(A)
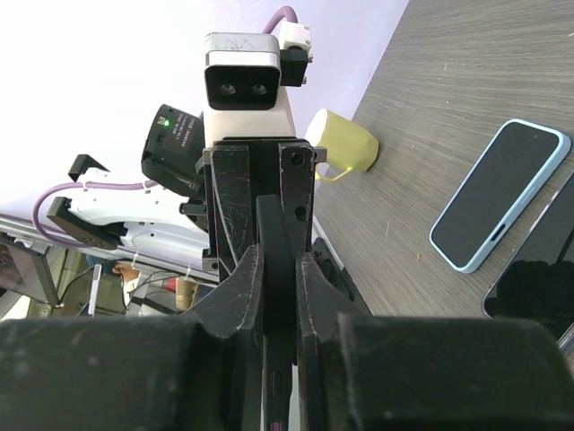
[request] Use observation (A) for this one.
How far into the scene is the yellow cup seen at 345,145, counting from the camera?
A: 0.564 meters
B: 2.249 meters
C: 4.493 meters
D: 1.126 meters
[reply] A
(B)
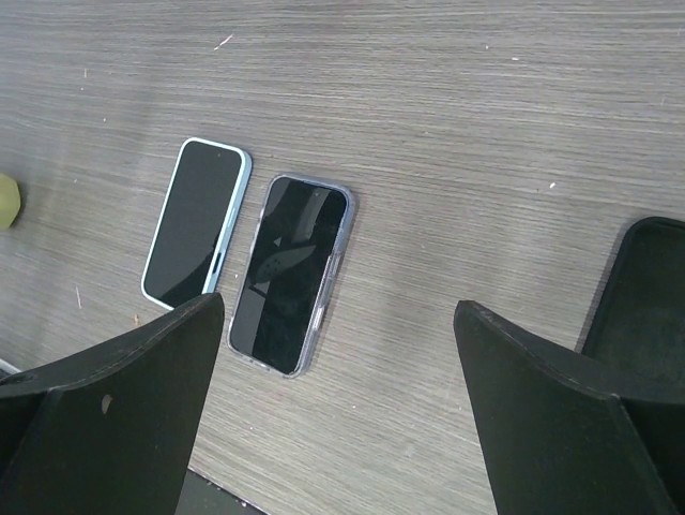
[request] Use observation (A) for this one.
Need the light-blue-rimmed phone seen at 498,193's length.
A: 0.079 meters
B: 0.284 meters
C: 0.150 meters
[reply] C
